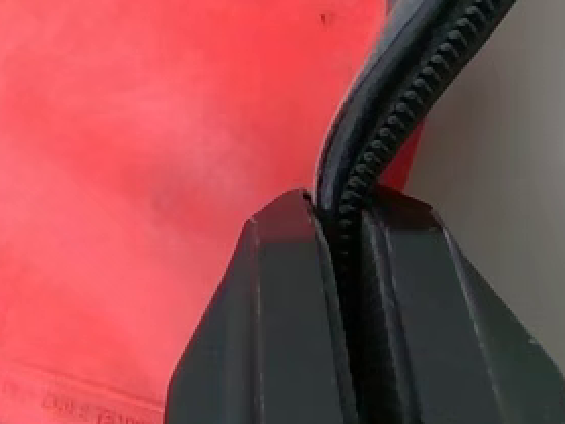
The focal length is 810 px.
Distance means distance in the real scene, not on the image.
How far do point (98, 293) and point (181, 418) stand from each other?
5.1 cm

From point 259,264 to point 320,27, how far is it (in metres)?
0.04

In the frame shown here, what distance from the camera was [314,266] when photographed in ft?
0.24

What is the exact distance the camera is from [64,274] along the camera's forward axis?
11.8 centimetres

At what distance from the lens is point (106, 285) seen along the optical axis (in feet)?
0.37

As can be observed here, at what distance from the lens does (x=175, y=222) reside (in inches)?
4.35

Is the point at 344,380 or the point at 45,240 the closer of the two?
the point at 344,380

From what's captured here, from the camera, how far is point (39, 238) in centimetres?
12.1

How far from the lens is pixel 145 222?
0.370 feet

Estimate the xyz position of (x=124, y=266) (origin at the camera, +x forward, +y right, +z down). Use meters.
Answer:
(0.113, -0.022, 0.008)

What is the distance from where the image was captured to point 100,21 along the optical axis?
12.1 cm

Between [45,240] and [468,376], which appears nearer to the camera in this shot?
[468,376]

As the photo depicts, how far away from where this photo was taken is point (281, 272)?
2.92 inches

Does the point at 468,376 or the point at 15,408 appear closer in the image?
the point at 468,376

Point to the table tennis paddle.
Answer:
(61, 45)

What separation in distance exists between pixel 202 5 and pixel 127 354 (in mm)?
50

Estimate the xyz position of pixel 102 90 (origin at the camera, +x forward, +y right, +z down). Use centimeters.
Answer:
(11.9, -2.7, -1.8)
